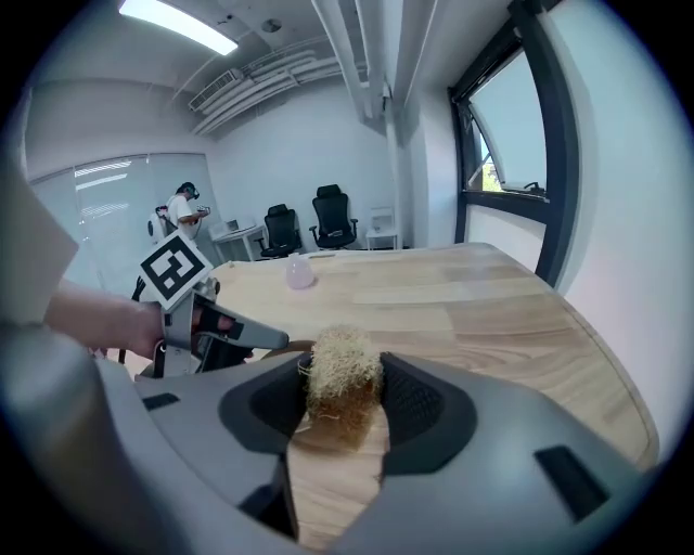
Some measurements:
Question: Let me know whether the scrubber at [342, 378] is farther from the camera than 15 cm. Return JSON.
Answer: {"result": false}

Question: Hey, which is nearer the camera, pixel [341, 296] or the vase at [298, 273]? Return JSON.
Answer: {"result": "pixel [341, 296]"}

